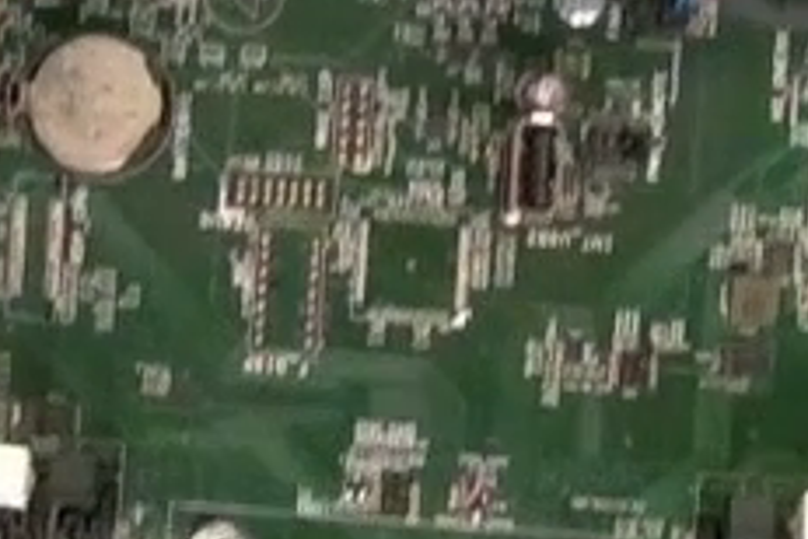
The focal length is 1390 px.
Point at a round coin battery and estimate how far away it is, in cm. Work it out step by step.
Pixel: (96, 103)
Endpoints: (47, 54), (146, 153)
Size in pixels = √((146 - 47)² + (153 - 54)²) = 140 px
Actual size ≈ 2.1 cm
Depth = focal length × actual size / size in pixels = 1390 × 2.1 / 140 = 20.9 cm
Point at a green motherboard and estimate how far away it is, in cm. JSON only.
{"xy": [417, 253], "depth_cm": 20.9}
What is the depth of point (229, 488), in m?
0.210
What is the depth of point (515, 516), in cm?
20.9
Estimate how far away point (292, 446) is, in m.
0.210
